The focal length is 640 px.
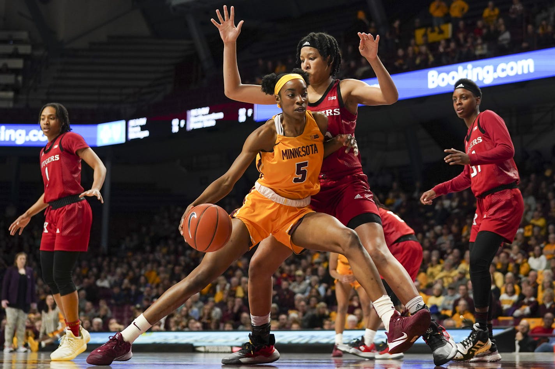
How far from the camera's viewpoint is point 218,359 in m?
6.27

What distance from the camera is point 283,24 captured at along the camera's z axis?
24.3m

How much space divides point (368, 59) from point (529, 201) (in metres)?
10.1

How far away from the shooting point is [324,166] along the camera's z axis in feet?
15.3

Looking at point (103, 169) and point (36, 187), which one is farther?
point (36, 187)

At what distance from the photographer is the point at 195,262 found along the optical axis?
18047mm

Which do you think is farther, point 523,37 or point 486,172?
point 523,37

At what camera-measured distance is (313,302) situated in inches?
491

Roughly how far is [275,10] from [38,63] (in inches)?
366

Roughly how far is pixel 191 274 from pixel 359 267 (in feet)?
3.77

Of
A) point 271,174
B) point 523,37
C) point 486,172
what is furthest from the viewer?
point 523,37

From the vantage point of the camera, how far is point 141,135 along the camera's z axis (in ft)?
64.5

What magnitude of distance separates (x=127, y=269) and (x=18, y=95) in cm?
895

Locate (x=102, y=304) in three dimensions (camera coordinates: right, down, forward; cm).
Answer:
(-406, 278, 1487)

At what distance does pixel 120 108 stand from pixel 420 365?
59.4 ft

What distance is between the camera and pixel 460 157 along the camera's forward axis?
4613 mm

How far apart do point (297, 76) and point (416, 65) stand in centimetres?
1140

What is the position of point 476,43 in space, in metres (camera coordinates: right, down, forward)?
(4.57, -3.26, 14.77)

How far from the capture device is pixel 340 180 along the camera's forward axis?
4.64m

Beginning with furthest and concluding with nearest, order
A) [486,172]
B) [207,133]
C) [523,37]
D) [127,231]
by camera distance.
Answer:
[127,231]
[207,133]
[523,37]
[486,172]

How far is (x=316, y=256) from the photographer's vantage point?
14.8 meters

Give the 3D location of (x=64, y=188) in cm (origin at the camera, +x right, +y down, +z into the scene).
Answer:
(-197, 3, 595)

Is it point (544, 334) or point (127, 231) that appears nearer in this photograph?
point (544, 334)
